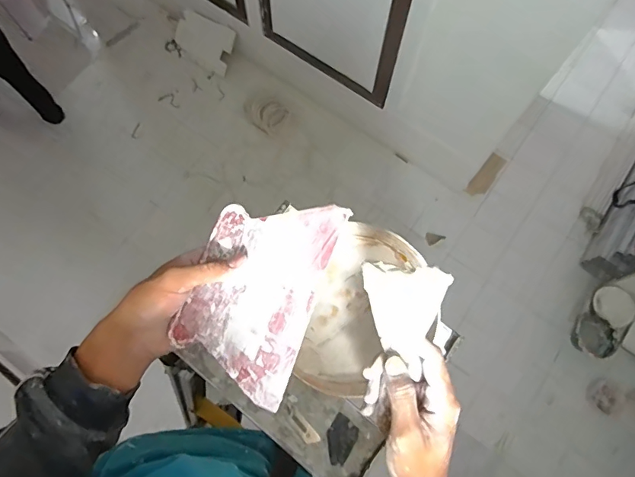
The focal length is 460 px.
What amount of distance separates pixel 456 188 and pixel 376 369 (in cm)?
248.4

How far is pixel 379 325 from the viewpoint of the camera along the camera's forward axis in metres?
0.414

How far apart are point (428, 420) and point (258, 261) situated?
0.196 m

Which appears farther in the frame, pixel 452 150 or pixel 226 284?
pixel 452 150

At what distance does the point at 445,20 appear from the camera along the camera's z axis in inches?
79.00

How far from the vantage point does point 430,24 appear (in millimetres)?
2068

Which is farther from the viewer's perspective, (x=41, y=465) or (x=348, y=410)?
(x=348, y=410)

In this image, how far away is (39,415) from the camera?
0.372 metres

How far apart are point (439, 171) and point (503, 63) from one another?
0.797 m

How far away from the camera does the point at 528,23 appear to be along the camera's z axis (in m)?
1.786

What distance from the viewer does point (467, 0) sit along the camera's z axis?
1869mm

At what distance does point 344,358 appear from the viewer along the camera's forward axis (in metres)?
0.570

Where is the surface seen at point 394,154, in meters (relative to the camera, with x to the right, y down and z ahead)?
(0.476, -0.524, 2.843)

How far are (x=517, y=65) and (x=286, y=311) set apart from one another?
197.2 centimetres

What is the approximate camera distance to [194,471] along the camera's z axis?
38.4cm

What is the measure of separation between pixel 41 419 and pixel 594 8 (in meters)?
1.977

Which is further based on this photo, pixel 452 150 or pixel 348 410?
pixel 452 150

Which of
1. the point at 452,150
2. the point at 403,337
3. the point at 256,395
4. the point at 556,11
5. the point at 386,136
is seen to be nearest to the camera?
the point at 256,395

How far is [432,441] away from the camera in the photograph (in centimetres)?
36.8

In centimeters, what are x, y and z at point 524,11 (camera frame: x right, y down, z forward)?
(80.4, -88.1, 177.0)

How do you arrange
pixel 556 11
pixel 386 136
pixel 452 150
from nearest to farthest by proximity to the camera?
pixel 556 11 < pixel 452 150 < pixel 386 136

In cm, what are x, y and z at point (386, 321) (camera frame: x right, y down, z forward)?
(6.2, 7.5, 40.9)

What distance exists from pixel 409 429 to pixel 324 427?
21.4 cm
